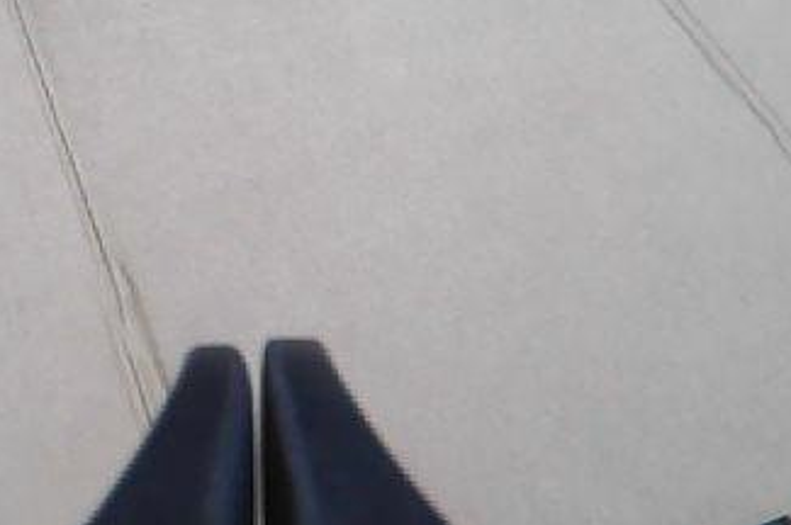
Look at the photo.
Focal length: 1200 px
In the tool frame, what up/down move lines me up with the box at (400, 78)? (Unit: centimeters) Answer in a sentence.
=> The up/down move of the end effector in its own frame that lines it up with the box at (400, 78) is 3.6 cm down.
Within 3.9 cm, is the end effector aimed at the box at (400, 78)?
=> No
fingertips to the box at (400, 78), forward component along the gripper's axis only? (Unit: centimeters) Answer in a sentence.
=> The along-axis distance from the fingertips to the box at (400, 78) works out to 21.2 cm.
